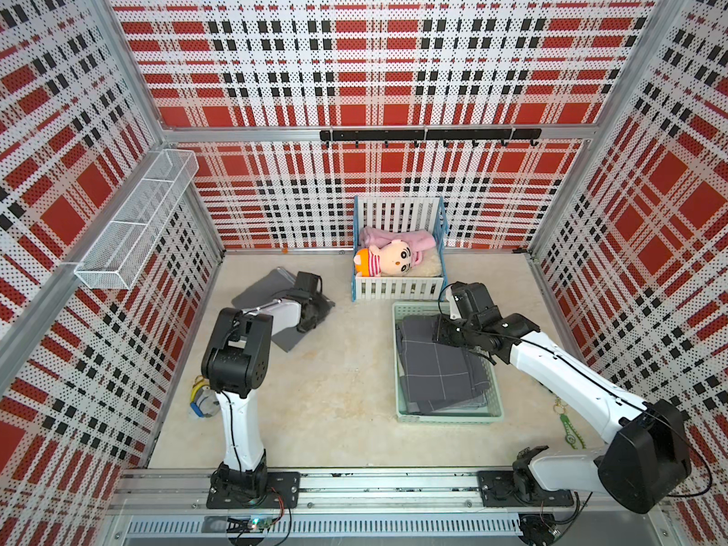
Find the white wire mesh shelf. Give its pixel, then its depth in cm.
(115, 259), 69.9 cm
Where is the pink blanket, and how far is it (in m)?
(369, 237), 1.077 m
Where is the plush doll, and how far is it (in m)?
(396, 257), 1.016 m
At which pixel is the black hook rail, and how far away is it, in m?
(415, 135), 0.901 m
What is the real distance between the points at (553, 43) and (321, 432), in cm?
108.1
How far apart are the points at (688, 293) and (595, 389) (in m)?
0.434
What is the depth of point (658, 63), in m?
0.756
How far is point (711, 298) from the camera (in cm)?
64.2
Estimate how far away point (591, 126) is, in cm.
91.6
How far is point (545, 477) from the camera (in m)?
0.612
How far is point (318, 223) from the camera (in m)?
1.207
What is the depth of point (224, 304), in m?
1.086
